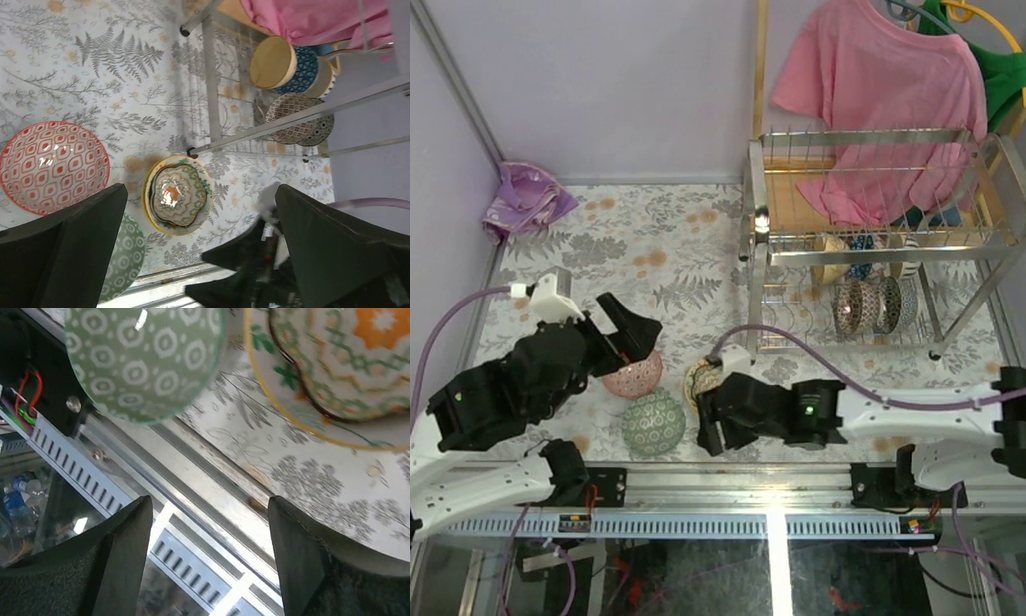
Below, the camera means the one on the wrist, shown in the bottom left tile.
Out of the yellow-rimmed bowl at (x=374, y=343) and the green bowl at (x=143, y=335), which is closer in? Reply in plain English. Between the yellow-rimmed bowl at (x=374, y=343) and the green bowl at (x=143, y=335), the one that comes first in depth is the yellow-rimmed bowl.
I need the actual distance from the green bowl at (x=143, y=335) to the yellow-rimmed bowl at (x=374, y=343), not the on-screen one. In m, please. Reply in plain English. As the crow flies, the green bowl at (x=143, y=335) to the yellow-rimmed bowl at (x=374, y=343) is 0.153m.
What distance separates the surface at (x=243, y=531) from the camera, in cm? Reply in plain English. The surface at (x=243, y=531) has a depth from the camera of 25.9cm.
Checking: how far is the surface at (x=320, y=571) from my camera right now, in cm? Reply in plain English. From the viewpoint of this photo, the surface at (x=320, y=571) is 7.8cm away.
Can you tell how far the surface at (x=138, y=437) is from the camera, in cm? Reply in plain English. Seen from the camera, the surface at (x=138, y=437) lies at a depth of 28.8cm.
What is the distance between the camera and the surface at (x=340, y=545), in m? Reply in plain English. The camera is separated from the surface at (x=340, y=545) by 0.086m.
